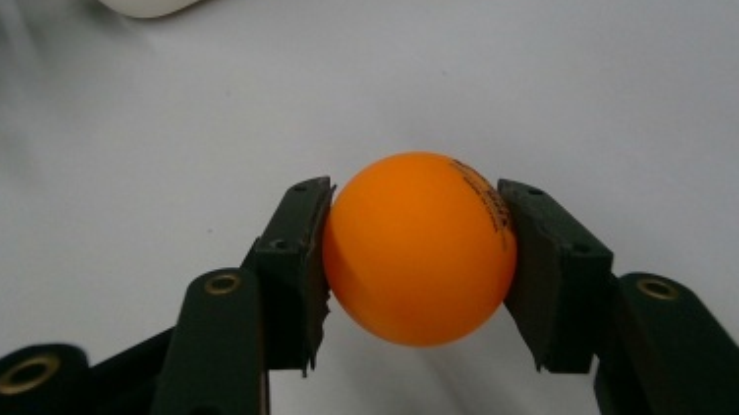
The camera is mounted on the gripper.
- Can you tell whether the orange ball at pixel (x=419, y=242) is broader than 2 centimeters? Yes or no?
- Yes.
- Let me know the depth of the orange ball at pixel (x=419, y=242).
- 7.4 centimeters.
